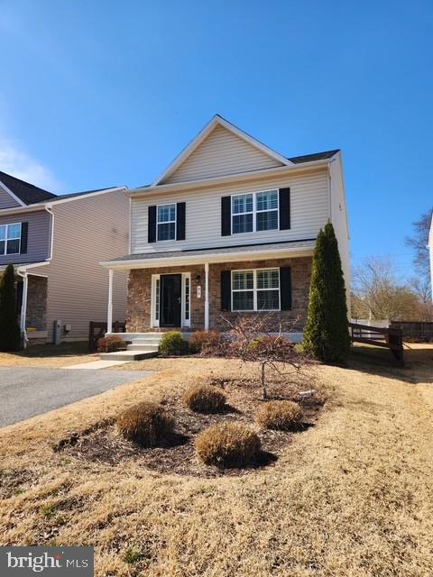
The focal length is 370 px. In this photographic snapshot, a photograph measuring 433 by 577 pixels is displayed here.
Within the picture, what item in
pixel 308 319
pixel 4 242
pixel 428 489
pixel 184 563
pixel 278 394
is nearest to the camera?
pixel 184 563

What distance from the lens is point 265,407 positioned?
5.36 metres

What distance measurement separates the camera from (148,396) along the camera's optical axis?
6.18 metres

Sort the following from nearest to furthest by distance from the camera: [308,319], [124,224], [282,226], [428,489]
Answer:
[428,489] → [308,319] → [282,226] → [124,224]

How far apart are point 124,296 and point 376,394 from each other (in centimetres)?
1782

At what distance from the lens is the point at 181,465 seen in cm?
393

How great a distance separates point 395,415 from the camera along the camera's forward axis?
19.0 feet

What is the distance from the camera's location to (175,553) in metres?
2.46

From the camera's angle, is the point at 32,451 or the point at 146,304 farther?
the point at 146,304

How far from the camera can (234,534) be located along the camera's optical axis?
2652 millimetres

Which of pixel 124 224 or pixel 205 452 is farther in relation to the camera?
pixel 124 224

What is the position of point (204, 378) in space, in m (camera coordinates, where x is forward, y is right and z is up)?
(7.57, -0.25, -1.85)

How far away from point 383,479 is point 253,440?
1.33 meters

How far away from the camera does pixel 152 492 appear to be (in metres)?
3.18

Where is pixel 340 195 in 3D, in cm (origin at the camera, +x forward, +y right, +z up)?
(1677, 566, 426)

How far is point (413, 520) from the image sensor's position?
9.52 feet

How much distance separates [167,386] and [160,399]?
793mm

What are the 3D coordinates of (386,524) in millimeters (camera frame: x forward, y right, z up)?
(2832, 1311, -1819)

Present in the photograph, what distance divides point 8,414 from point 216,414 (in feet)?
10.3

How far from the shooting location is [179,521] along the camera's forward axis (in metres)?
2.79

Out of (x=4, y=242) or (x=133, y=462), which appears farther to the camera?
(x=4, y=242)

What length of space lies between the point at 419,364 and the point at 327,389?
670 cm

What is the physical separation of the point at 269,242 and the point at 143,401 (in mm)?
8999
